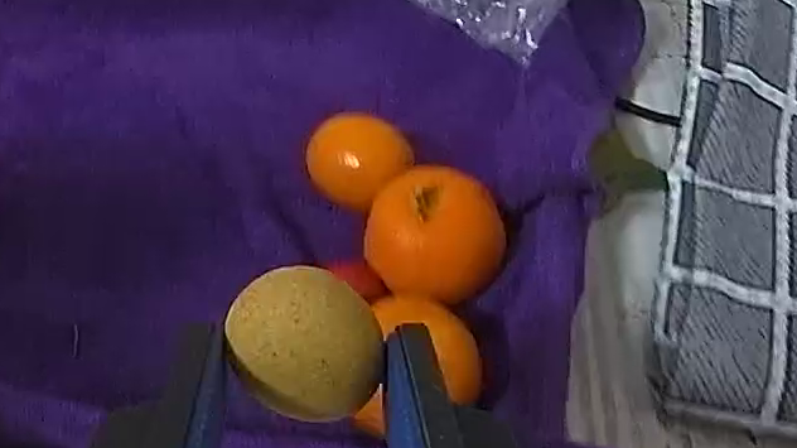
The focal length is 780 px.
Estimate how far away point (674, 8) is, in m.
0.32
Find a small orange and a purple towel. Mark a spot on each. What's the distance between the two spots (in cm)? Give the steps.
Small orange: at (354, 153), depth ≈ 24.9 cm
Purple towel: at (131, 107), depth ≈ 30.8 cm
Offset across the image ≈ 8.8 cm
Depth offset = 30.8 - 24.9 = 5.9 cm
Total distance = sqrt(offset across the image^2 + depth offset^2) = sqrt(8.8^2 + 5.9^2) = 10.6 cm
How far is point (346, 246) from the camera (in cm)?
25.3
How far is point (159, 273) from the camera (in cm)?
25.5
